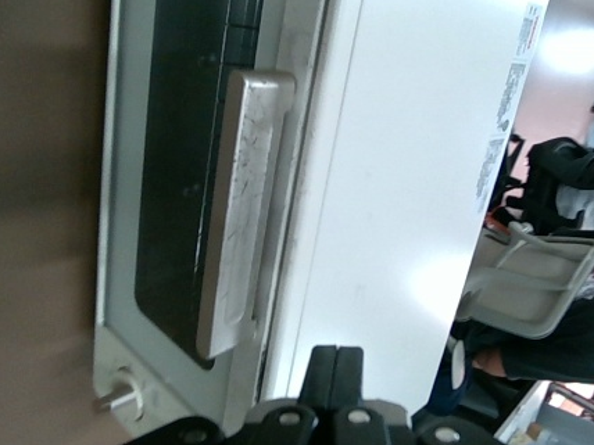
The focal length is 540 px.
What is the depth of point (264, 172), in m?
0.231
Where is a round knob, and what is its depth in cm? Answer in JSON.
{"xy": [124, 398], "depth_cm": 34.8}
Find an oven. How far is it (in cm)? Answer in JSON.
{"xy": [405, 112], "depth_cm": 26.8}
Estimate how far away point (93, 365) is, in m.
0.389
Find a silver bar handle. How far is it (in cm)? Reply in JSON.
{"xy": [246, 208], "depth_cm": 22.9}
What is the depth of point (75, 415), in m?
0.431
